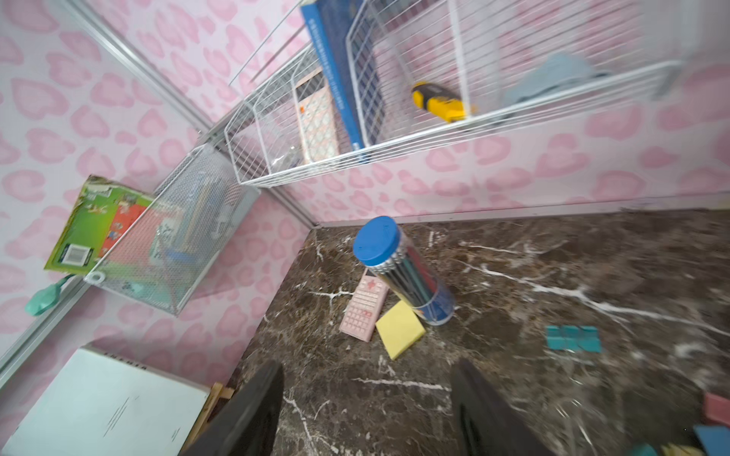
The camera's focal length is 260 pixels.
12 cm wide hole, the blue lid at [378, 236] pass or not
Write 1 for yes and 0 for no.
1

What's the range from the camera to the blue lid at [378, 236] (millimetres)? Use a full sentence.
The blue lid at [378, 236] appears at a camera distance of 330 mm.

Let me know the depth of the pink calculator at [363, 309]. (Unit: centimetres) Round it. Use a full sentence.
The camera sees the pink calculator at [363, 309] at a depth of 53 cm.

